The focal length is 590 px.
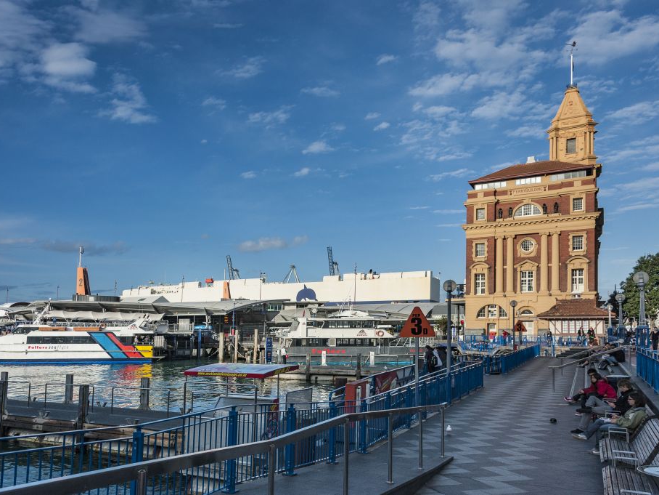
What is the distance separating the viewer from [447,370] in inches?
770

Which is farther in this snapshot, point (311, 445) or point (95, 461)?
point (95, 461)

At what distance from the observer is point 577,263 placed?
7385 cm

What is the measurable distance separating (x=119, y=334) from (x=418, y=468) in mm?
61923

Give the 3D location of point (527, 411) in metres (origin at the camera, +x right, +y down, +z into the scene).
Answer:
(6.20, 5.12, 18.51)

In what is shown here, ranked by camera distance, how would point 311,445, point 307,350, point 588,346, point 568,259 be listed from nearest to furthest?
1. point 311,445
2. point 588,346
3. point 307,350
4. point 568,259

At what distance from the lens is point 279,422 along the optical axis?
41.4 feet

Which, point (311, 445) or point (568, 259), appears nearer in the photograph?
point (311, 445)

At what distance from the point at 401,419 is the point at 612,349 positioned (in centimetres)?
2064

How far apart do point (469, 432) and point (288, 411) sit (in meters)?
5.66

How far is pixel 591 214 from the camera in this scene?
72914mm

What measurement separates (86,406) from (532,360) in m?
30.6

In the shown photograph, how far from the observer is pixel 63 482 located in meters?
3.69

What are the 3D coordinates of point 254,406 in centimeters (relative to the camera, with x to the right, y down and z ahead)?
(-171, 362, 1343)

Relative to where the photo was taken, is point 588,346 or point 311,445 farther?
point 588,346

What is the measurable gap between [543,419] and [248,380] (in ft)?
114

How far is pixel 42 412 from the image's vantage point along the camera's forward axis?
24376mm

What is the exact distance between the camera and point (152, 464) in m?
4.63

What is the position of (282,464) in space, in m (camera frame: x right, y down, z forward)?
(-0.78, 3.63, 9.90)

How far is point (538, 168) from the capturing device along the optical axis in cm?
7872

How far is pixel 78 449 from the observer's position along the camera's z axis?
20614 millimetres

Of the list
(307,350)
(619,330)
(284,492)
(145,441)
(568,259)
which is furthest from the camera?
(568,259)

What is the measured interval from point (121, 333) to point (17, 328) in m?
13.8
